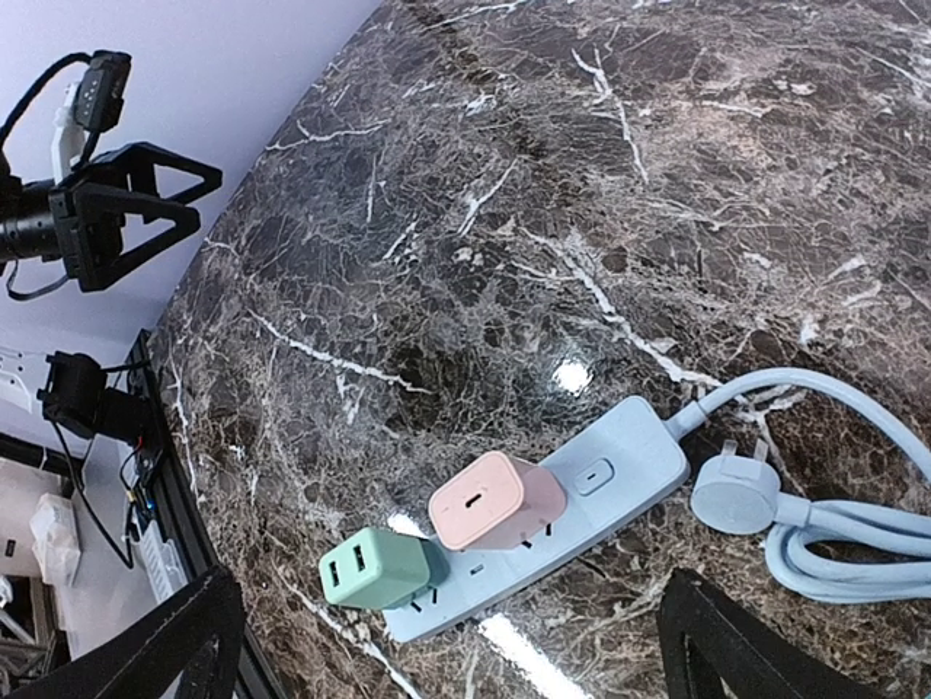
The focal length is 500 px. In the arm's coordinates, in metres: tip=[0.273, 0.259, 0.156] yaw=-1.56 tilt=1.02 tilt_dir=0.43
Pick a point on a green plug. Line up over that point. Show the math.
Green plug: at (380, 568)
Going straight down, the gripper lands at: (632, 578)
Offset right in the picture ≈ -0.088 m
Offset up in the picture ≈ 0.009 m
Picture right, in the arm's axes = (cos(yaw), sin(yaw)) = (cos(-1.56), sin(-1.56)) = (0.011, -1.000)
Picture up, in the arm's axes = (-sin(yaw), cos(yaw)) = (1.000, 0.011)
Move = offset right × picture right + offset up × picture up = -0.088 × (0.011, -1.000) + 0.009 × (1.000, 0.011) = (0.008, 0.088) m
New position = tip + move = (0.273, 0.259) + (0.008, 0.088) = (0.281, 0.347) m
Length of the move = √(0.008² + 0.088²) = 0.088 m
Lined up before the move (within 0.02 m)? 0.088 ≥ 0.02, so no
